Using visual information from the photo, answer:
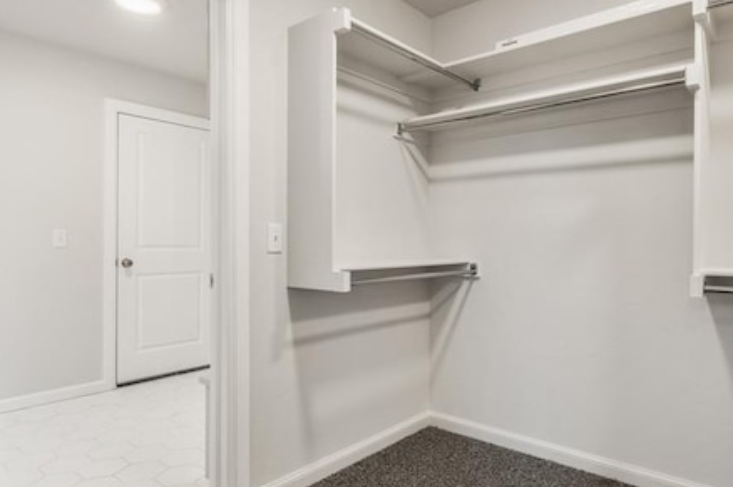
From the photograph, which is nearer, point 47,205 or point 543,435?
point 543,435

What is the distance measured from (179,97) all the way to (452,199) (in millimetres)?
2612

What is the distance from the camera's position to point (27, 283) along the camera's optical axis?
3.46 m

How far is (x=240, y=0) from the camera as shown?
78.5 inches

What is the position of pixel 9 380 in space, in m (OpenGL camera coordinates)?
(-2.26, -0.86, -3.37)

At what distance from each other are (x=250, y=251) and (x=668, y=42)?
1961 mm

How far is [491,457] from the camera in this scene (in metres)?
2.53

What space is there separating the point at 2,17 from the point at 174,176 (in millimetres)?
1484

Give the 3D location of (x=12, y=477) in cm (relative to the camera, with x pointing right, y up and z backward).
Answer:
(-161, -106, -244)

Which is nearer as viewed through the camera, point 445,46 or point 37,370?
point 445,46

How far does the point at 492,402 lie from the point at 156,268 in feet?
9.03

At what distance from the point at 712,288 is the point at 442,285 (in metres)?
1.38

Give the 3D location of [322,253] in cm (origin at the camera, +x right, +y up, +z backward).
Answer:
(-18, -4, -207)

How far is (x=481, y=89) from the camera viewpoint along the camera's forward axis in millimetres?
2725

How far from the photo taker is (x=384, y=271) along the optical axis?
8.14 feet

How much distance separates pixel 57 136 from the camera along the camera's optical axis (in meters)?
3.55

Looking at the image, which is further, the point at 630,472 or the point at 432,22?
the point at 432,22

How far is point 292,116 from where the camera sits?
217 cm

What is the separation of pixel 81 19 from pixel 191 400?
2.53 m

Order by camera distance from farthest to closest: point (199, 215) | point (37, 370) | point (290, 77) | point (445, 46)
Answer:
point (199, 215) > point (37, 370) > point (445, 46) > point (290, 77)

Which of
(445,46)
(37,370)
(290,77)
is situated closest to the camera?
(290,77)

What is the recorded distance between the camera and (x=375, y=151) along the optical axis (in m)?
2.63

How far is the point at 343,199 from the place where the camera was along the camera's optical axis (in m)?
2.48
